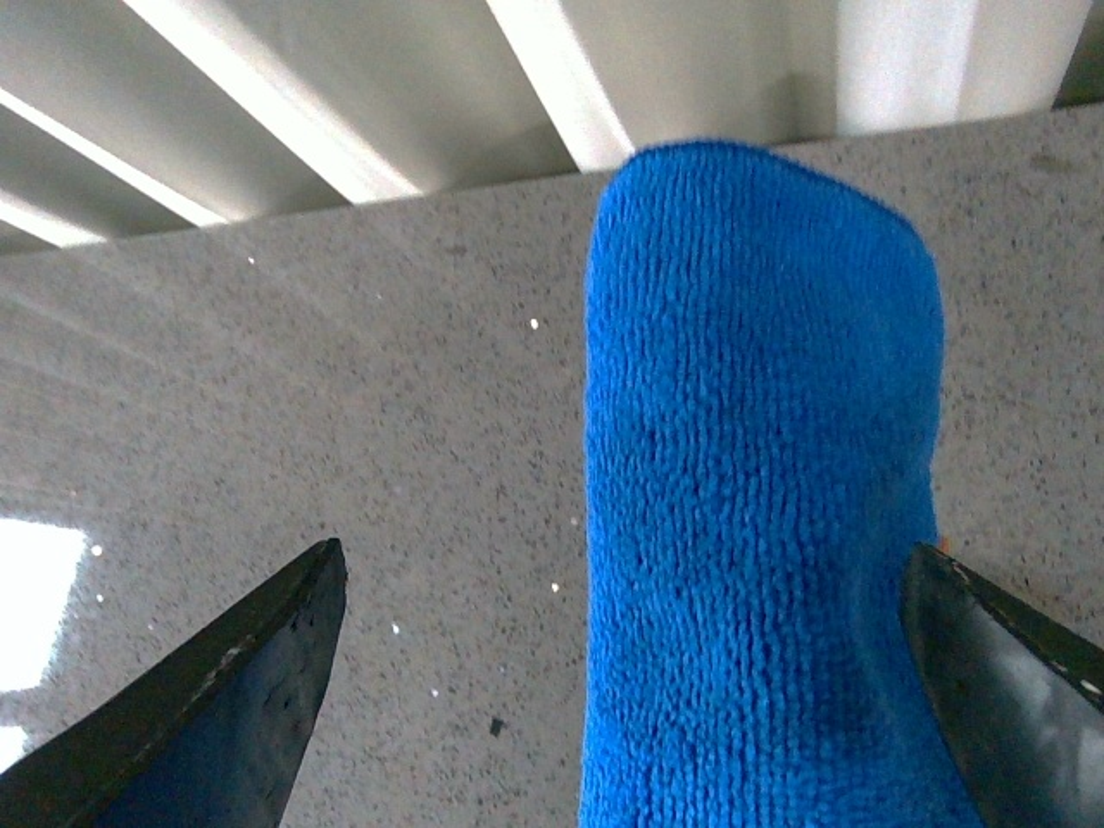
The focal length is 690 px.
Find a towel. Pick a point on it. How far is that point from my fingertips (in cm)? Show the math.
Where the fingertips would meet: pixel (611, 569), depth ≈ 10.2 cm
Towel: pixel (765, 314), depth ≈ 11.7 cm
Forward = object depth − fingertip depth = 11.7 − 10.2 = 1.5 cm
Right of the fingertips ≈ 2.7 cm
Down from the fingertips ≈ -4.0 cm
Distance = √(forward² + right² + down²) = √(1.5² + 2.7² + (-4.0)²) = 5.1 cm
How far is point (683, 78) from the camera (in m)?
0.32
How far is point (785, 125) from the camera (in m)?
0.34
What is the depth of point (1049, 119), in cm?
28.1
